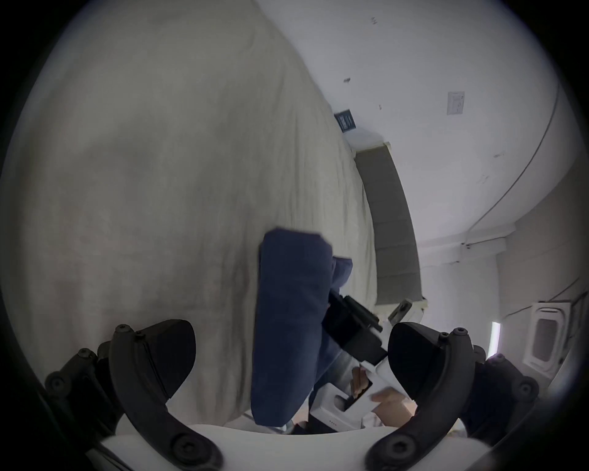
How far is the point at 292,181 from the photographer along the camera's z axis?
230mm

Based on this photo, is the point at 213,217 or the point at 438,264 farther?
the point at 438,264

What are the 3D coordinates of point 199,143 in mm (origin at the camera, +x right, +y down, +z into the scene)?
(-70, -68, 104)

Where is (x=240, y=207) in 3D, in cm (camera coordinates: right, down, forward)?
(-4.5, -2.4, 13.9)

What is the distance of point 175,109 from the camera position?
0.083 meters

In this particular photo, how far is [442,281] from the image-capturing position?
11.795 feet

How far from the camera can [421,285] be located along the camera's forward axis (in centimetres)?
77.6

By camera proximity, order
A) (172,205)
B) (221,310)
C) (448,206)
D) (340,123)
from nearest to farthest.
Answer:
(172,205) < (221,310) < (340,123) < (448,206)

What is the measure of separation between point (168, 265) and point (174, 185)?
4.8 cm

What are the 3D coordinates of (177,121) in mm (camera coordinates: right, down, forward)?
(-81, -79, 86)

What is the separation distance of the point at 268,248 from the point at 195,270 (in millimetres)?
68

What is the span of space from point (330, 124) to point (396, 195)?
63.3cm

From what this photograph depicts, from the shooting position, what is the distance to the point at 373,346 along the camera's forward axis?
15.1cm

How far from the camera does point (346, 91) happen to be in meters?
0.802

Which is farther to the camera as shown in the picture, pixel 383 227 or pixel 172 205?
pixel 383 227

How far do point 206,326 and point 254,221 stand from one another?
0.095 meters

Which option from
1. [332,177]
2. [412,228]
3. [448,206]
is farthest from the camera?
[448,206]

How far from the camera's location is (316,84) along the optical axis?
30.07 inches

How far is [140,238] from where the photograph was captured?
0.067 meters

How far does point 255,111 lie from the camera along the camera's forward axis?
0.168 meters

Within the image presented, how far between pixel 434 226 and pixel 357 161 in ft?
9.850

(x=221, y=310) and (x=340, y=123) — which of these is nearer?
(x=221, y=310)

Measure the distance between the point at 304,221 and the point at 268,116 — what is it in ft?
0.510
